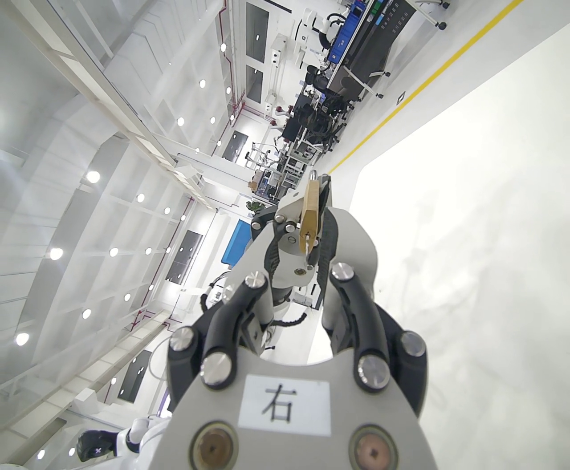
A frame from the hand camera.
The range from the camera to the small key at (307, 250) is 15.6 cm.
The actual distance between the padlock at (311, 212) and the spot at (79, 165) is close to 369.5 cm.
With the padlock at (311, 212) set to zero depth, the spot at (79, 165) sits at 242.7 cm.
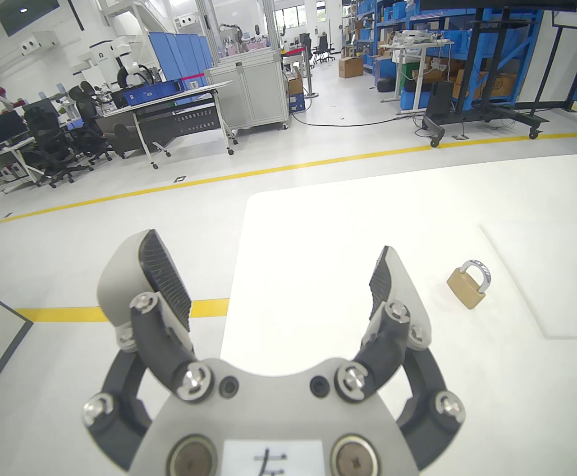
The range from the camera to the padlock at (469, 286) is 25.8 cm.
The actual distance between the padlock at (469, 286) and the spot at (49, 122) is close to 449.7 cm.
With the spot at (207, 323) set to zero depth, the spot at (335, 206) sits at -61.7 cm.
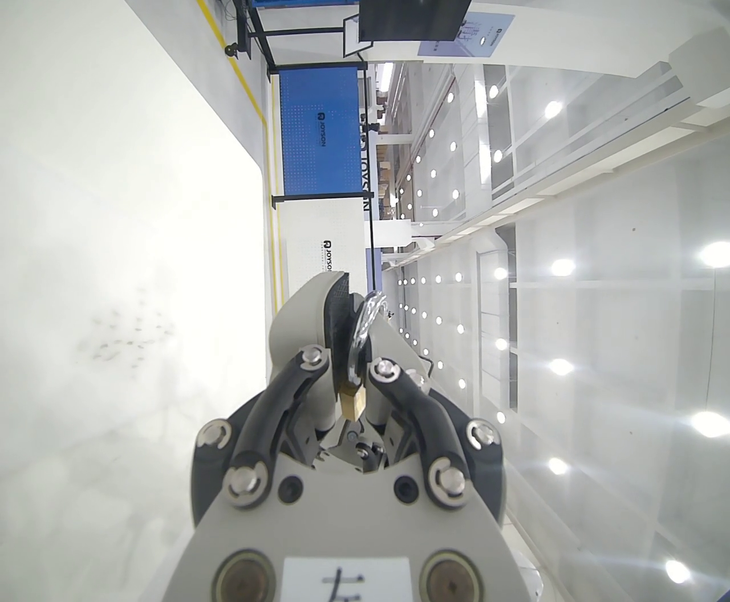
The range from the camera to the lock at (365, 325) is 11.1 cm.
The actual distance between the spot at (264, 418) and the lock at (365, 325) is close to 5.2 cm.
